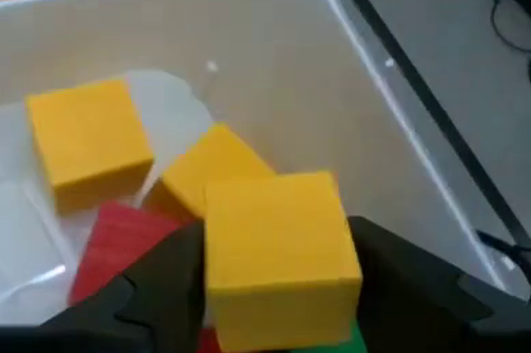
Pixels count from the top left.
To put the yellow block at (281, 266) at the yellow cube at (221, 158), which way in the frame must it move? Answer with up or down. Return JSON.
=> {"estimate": "up"}
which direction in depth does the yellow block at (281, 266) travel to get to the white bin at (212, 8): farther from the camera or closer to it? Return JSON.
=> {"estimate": "farther"}
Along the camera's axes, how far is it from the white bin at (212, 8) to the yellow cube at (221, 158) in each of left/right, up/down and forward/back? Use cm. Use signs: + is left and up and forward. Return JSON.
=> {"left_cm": -0.3, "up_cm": -4.8, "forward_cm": -0.1}
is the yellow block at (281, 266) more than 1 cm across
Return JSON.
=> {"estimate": true}
